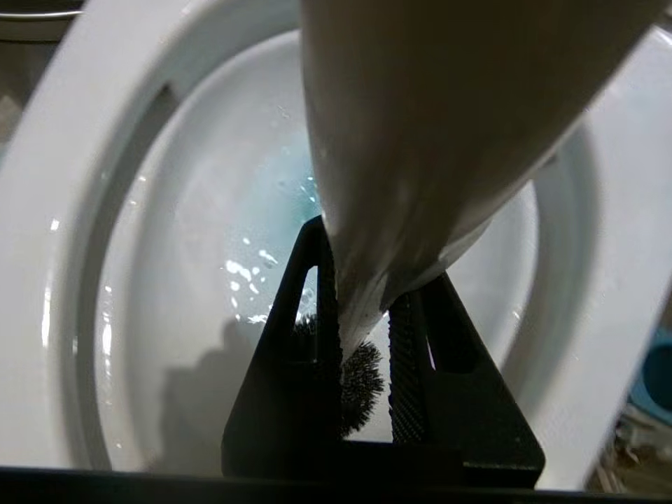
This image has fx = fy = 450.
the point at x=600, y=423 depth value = 25.7 cm
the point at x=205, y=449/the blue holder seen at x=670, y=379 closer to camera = the point at x=205, y=449
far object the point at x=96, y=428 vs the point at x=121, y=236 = the point at x=121, y=236
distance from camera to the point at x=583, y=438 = 25.4 cm
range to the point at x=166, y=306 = 29.9 cm
